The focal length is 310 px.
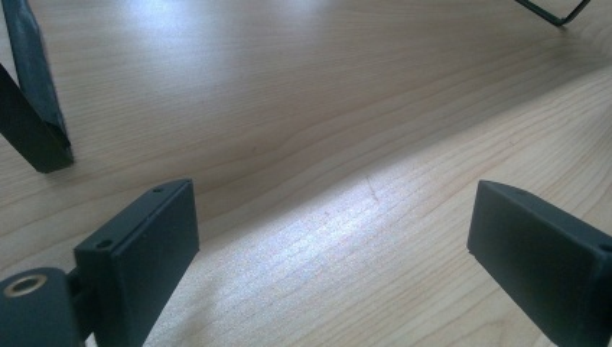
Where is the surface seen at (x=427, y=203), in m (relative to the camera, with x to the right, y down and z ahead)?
(0.062, 0.015, 0.159)

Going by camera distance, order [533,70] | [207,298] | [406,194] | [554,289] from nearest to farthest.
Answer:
[554,289], [207,298], [406,194], [533,70]

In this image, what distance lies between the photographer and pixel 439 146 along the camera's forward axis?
187mm

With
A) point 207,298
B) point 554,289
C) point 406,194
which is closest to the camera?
point 554,289

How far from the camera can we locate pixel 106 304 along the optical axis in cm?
6.2

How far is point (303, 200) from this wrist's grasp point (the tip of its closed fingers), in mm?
34

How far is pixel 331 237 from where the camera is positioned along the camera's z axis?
0.136m

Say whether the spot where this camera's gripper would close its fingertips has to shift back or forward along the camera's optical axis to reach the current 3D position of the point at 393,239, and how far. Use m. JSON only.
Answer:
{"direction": "forward", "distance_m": 0.029}

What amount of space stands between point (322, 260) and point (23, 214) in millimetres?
116

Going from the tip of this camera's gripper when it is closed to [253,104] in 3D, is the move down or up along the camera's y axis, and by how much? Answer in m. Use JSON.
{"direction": "up", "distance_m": 0.047}

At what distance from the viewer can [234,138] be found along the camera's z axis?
16.0 centimetres

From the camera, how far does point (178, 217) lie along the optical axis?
8.5 centimetres

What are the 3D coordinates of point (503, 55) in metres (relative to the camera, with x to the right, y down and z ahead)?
(0.176, -0.106, 0.279)

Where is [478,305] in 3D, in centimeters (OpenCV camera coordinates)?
(7.3, 5.5, 13.1)

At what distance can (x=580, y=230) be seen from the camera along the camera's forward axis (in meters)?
0.061

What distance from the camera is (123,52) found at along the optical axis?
0.187 m

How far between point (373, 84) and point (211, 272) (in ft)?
0.524

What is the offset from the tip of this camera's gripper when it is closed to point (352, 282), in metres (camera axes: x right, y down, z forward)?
(0.009, 0.036, 0.013)

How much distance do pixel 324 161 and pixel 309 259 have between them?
0.177 ft

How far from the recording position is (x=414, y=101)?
0.692 ft

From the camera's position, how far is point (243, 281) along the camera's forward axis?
0.119 metres

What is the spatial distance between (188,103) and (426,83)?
0.543ft

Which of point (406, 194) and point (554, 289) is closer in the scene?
point (554, 289)

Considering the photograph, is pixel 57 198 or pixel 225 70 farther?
pixel 225 70

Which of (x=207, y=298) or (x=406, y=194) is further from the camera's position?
(x=406, y=194)

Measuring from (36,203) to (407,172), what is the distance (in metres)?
0.167

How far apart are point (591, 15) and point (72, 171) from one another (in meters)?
0.534
